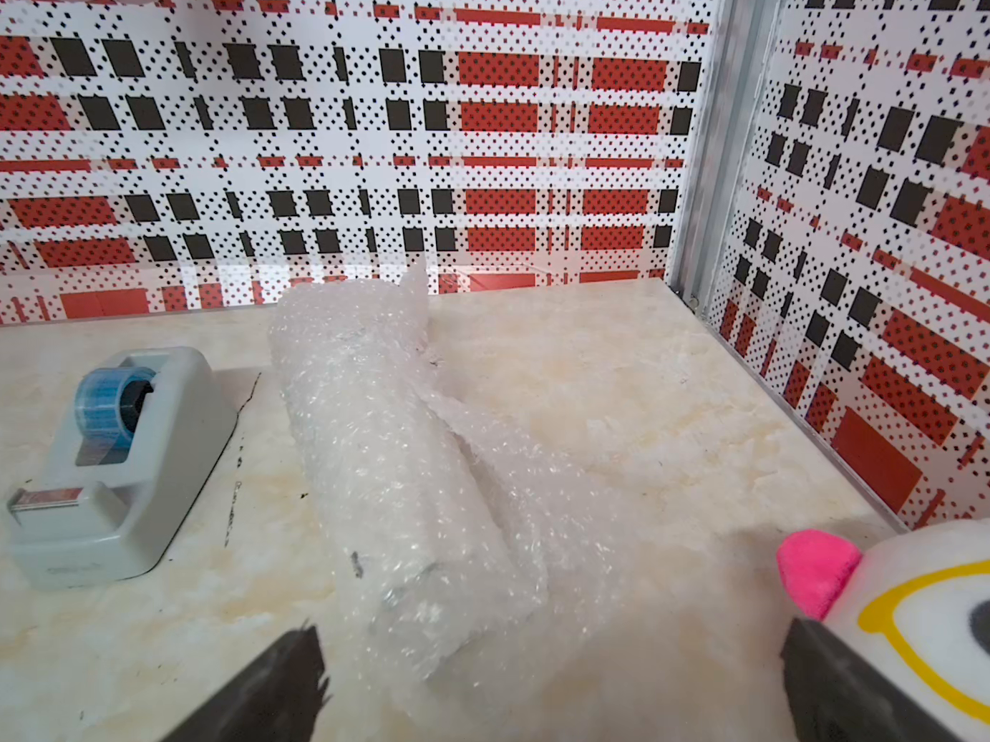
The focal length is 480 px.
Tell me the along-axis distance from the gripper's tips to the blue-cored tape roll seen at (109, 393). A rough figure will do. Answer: about 15 centimetres
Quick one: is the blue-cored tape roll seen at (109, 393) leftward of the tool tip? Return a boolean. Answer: true
